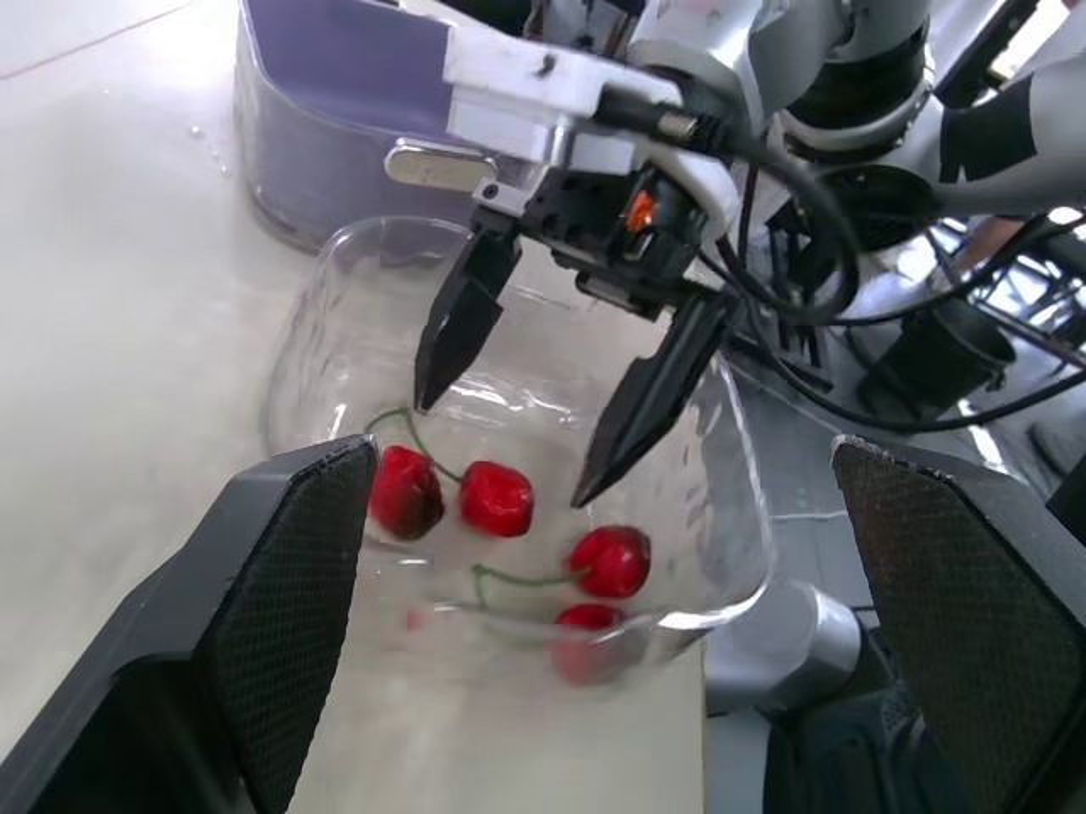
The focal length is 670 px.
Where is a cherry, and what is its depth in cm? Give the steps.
Location: (404, 496)
Edge pixels: (393, 536), (423, 457)
Apparent size = √((423 - 393)² + (536 - 457)²) = 85 px
Actual size ≈ 3.0 cm
Depth = focal length × actual size / apparent size = 670 × 3.0 / 85 = 23.6 cm
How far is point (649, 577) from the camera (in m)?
0.26
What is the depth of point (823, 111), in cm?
29.0
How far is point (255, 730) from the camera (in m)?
0.06
